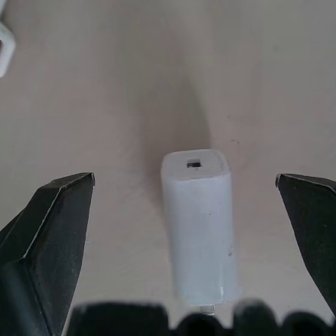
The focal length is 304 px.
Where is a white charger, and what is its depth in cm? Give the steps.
Position in the image: (199, 226)
Edges: (167, 234), (232, 229)
Span in pixels = sqrt((232 - 167)^2 + (234 - 229)^2) = 65 px
Real span: about 2.3 cm
Distance = focal length * real span / span in pixels = 304 * 2.3 / 65 = 10.8 cm
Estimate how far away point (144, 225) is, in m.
0.141
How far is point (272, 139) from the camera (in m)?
0.129
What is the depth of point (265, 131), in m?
0.128
